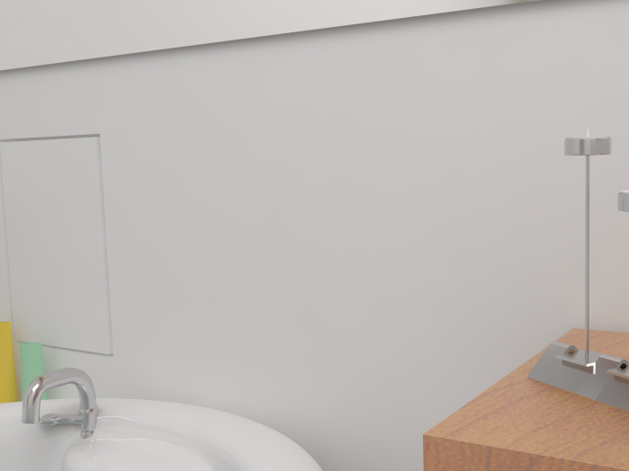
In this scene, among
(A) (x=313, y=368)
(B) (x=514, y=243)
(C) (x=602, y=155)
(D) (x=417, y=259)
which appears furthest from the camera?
(A) (x=313, y=368)

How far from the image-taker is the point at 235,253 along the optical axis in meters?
1.06

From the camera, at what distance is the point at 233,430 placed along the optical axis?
96cm

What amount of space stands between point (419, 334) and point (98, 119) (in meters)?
0.58

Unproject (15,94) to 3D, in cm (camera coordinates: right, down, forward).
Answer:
(-47, -22, 127)

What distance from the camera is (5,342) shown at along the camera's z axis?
130 cm

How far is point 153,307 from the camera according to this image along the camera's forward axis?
1153mm

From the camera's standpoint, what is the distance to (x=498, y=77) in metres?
0.84

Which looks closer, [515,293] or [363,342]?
[515,293]

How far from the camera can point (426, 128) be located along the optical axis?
89cm

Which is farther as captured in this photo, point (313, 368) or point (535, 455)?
point (313, 368)

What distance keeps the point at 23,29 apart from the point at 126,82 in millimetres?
225

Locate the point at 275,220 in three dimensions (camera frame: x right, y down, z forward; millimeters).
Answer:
(-49, -19, 1018)

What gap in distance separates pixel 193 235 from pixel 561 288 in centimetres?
51

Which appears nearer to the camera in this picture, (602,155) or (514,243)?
(602,155)

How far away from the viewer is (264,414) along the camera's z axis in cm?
106

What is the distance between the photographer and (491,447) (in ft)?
1.62

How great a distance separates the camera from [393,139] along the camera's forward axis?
0.91m

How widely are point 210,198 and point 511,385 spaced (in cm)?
56

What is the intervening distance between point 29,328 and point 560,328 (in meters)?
0.87

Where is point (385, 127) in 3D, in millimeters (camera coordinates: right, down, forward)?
(82, -125, 917)

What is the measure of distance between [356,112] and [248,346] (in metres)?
0.35

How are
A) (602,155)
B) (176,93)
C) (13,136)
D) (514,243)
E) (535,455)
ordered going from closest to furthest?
(535,455) → (602,155) → (514,243) → (176,93) → (13,136)
